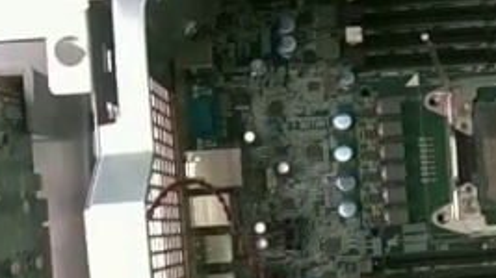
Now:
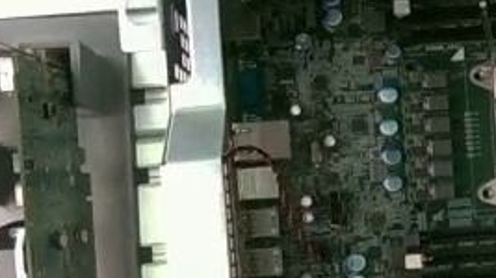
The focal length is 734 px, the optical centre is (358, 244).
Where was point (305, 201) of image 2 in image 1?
[259, 227]
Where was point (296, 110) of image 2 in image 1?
[250, 136]
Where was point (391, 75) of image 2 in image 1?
[345, 101]
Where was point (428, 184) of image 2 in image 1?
[382, 209]
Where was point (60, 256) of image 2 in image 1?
out of view
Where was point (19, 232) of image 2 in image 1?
out of view
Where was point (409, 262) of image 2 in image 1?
out of view
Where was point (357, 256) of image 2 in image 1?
out of view
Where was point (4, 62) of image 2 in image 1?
out of view
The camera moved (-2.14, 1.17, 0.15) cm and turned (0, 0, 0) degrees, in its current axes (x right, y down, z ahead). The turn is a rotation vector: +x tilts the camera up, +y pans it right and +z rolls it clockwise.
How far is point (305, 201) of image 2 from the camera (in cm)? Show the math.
In image 1: (259, 227)
Lens distortion: small
Without the rotation = (259, 227) rotated by (0, 0, 0) degrees = (259, 227)
Disparity in x = 259 - 305 = -46 px
Pixels from centre = 259 - 358 = -99 px
Depth = (focal length * move right - pixels from centre * move ahead) / disparity = (734 * (-2.14) - (-99) * 0.15) / (-46) = (-1570.76 - (-14.85)) / (-46) = -1555.91 / (-46) = 33.8 cm
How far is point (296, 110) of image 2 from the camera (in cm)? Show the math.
In image 1: (250, 136)
Lens distortion: small
Without the rotation = (250, 136) rotated by (0, 0, 0) degrees = (250, 136)
Disparity in x = 250 - 296 = -46 px
Pixels from centre = 250 - 358 = -108 px
Depth = (focal length * move right - pixels from centre * move ahead) / disparity = (734 * (-2.14) - (-108) * 0.15) / (-46) = (-1570.76 - (-16.2)) / (-46) = -1554.56 / (-46) = 33.8 cm
